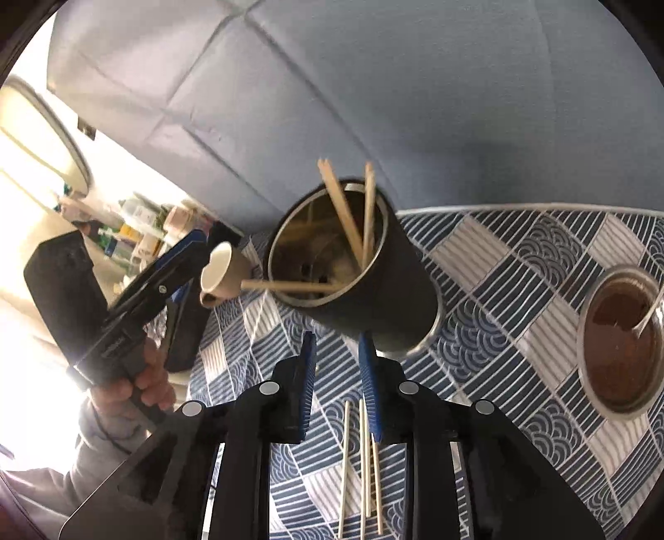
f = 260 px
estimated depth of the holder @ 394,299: 16.9 cm
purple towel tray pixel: No purple towel tray in view
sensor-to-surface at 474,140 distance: 18.8 cm
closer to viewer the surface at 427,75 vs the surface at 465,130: The surface at 427,75
